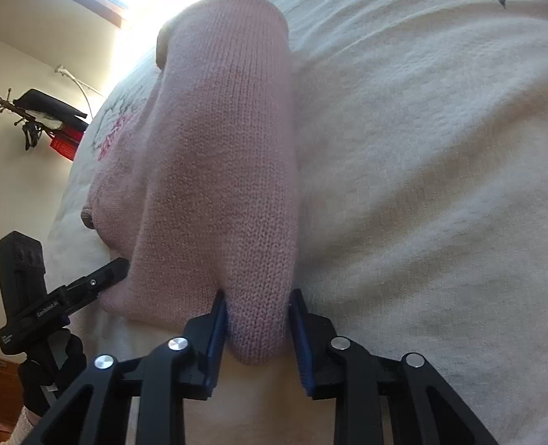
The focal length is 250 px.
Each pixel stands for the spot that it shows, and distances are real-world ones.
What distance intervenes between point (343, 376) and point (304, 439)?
0.231ft

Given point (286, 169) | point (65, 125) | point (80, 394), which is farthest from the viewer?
point (65, 125)

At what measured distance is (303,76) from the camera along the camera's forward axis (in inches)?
6.84

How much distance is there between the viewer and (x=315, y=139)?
0.146 meters

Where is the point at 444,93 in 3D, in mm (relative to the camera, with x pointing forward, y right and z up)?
(101, 94, 71)

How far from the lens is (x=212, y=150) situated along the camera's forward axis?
118 mm

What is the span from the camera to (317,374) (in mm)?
67

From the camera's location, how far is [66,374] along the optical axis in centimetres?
12.7

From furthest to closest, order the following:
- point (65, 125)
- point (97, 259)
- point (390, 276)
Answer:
point (65, 125), point (97, 259), point (390, 276)

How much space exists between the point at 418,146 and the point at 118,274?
0.748 feet

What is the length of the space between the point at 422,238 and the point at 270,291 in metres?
0.071

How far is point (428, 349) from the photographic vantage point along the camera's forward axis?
0.265 feet

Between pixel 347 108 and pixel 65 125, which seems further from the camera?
pixel 65 125

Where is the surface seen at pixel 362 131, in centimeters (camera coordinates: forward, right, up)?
(12.6, 4.9, 5.0)

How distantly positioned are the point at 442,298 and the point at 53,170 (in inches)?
101.85

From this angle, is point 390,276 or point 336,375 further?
point 390,276

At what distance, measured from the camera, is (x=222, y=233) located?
11.6 centimetres

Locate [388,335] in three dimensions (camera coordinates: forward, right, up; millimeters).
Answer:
(92, 50, -48)

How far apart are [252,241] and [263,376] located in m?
0.076

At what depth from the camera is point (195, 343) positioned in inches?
3.11

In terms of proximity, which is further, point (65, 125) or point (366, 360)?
point (65, 125)

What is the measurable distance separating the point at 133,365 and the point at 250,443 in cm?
10.1

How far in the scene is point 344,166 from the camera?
128mm
